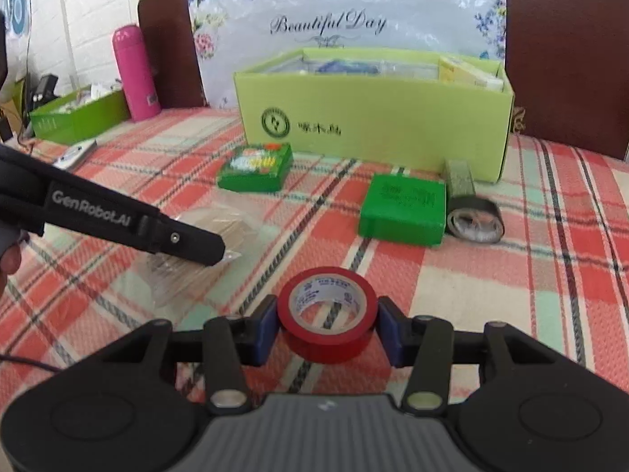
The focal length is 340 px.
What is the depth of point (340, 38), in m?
0.411
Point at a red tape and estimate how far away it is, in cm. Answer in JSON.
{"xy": [318, 284], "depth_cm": 14.2}
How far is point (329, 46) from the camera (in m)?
0.424
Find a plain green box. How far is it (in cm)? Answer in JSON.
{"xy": [418, 124], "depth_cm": 28.0}
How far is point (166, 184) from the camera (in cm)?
32.9
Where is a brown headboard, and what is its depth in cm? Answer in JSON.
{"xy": [578, 35], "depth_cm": 27.6}
